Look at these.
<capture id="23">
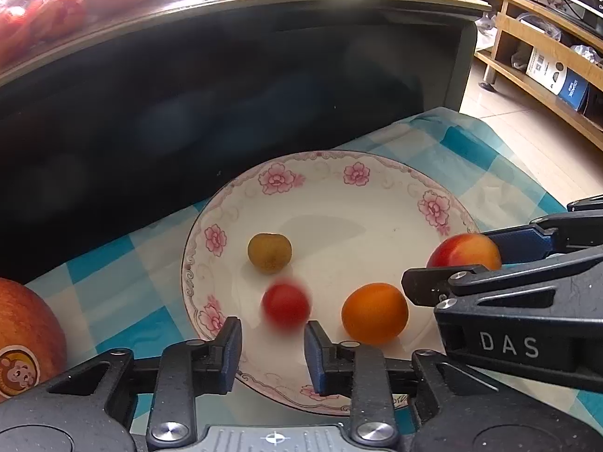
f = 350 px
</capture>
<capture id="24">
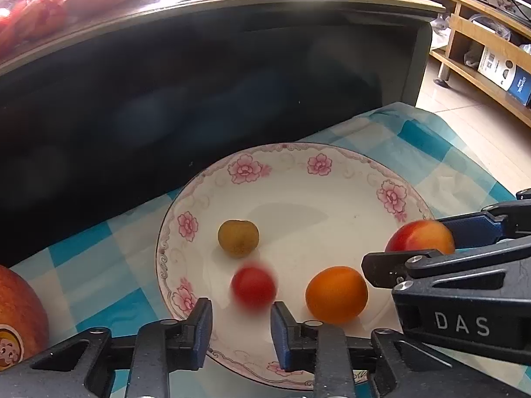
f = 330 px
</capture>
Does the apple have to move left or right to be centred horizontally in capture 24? left
